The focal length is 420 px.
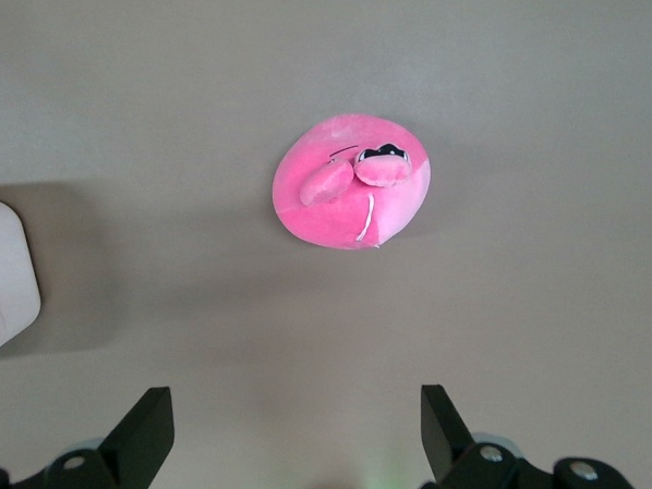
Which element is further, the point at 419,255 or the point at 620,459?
the point at 620,459

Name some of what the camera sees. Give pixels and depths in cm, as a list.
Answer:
- toy (352,180): 43.1 cm

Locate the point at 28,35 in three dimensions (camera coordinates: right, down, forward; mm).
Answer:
(-387, -273, 541)

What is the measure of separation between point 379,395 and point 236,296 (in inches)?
10.68

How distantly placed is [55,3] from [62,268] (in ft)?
1.171

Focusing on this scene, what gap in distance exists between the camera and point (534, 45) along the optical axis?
535 millimetres

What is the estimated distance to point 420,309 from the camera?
62.4cm

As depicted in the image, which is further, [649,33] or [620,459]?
[620,459]

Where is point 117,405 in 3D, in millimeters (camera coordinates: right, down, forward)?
(-333, 258, 670)

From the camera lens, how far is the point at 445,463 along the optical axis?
12.5 cm

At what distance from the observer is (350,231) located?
0.464 m

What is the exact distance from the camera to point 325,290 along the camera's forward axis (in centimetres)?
61.9

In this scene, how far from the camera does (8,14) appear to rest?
536mm

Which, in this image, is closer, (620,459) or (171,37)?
(171,37)

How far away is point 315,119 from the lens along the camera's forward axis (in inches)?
22.12

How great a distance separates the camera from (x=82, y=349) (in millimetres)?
647

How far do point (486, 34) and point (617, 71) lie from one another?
0.586 ft

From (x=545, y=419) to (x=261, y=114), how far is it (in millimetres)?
634
